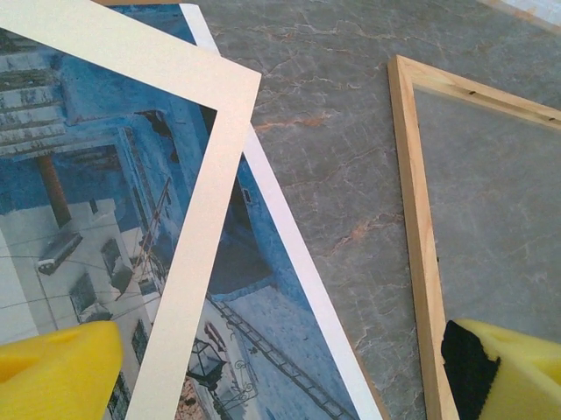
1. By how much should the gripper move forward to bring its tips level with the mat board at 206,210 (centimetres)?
13.7 centimetres
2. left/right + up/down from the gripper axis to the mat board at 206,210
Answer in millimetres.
50 millimetres to the left / 28 millimetres down
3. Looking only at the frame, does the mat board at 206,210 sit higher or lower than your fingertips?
higher
